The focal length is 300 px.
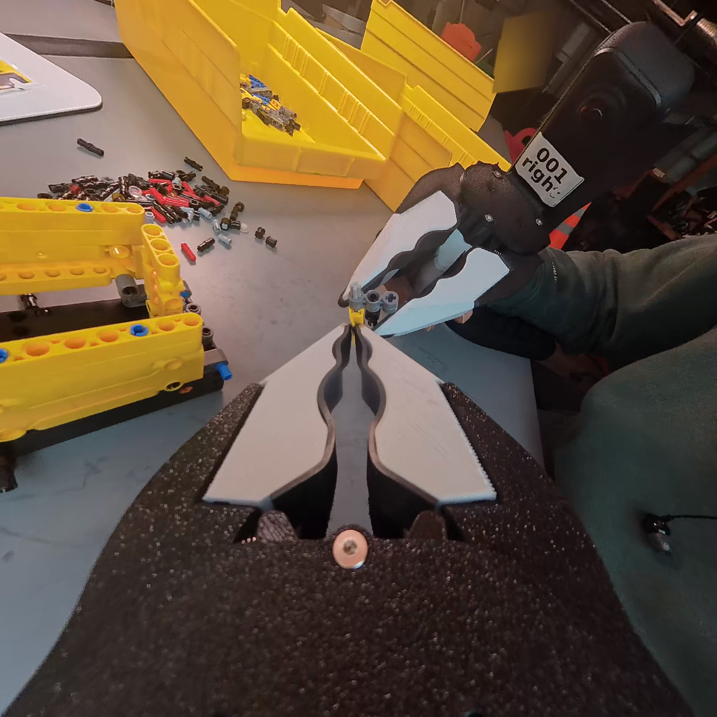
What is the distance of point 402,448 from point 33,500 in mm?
149

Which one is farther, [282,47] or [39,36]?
[282,47]

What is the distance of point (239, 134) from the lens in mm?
254

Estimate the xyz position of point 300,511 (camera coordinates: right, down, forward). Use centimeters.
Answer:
(-1.3, 3.5, 6.9)

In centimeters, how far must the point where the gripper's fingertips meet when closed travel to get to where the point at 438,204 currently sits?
10.0

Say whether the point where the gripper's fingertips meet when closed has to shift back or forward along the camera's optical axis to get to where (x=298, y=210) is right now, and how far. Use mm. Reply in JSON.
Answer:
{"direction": "forward", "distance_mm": 171}

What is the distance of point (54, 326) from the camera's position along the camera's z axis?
0.133 metres

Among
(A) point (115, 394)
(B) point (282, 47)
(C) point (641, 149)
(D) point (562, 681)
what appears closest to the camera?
(D) point (562, 681)

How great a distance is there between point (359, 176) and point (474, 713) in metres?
0.433

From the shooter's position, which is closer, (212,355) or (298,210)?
(212,355)

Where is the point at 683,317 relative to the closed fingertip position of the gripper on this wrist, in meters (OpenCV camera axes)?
(0.299, -0.023, 0.124)

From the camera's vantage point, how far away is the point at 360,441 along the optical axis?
197 mm

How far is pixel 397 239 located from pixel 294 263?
0.132 m

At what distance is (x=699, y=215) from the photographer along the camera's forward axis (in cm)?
308.2

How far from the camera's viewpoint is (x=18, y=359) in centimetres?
8.3

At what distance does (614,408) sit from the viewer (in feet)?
0.771

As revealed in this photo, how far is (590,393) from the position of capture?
0.869 ft

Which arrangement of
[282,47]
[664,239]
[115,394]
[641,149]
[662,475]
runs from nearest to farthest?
[115,394] < [641,149] < [662,475] < [282,47] < [664,239]

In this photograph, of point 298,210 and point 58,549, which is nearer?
point 58,549

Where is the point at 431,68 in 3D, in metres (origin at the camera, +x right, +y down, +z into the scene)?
(0.141, -0.557, 0.578)

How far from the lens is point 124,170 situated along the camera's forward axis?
24.3 centimetres

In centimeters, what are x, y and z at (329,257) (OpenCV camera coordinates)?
(-2.9, -10.1, 29.9)

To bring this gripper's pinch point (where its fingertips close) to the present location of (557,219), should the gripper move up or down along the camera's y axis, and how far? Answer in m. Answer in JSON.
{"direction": "up", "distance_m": 0.081}

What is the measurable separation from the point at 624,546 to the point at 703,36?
15.038 feet

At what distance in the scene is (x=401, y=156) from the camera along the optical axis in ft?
1.261

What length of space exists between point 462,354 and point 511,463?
0.244 meters

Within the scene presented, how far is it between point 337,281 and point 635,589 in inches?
11.38
